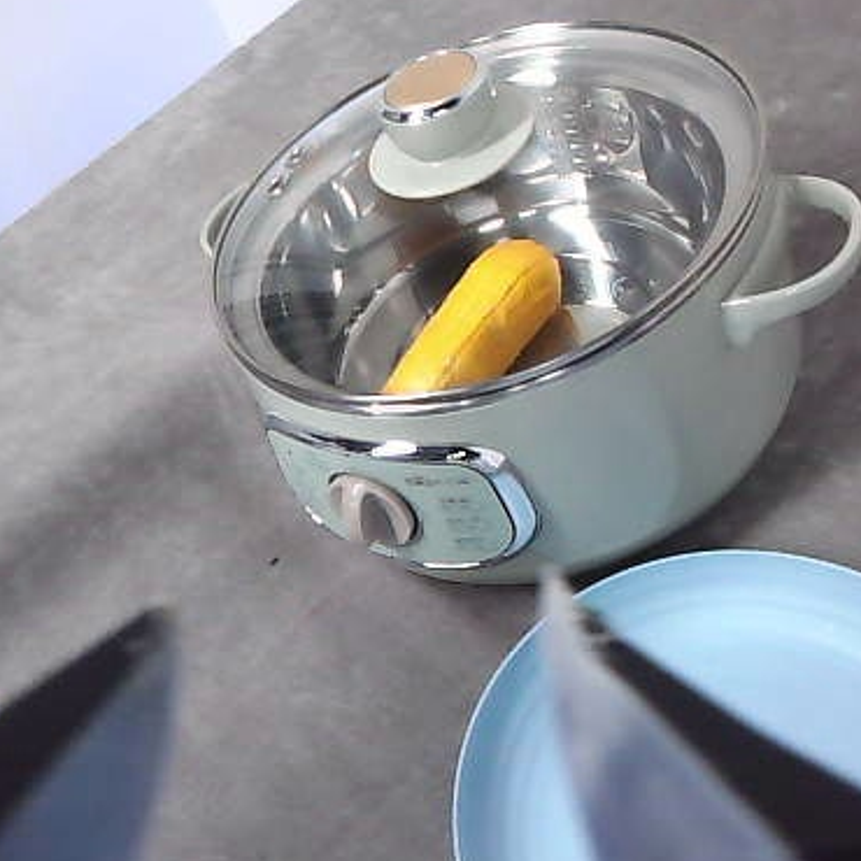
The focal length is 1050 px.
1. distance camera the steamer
387 mm
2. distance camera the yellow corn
475 mm
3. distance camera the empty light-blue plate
388 mm
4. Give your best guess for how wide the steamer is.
245 mm
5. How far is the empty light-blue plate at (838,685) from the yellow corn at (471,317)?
211 mm
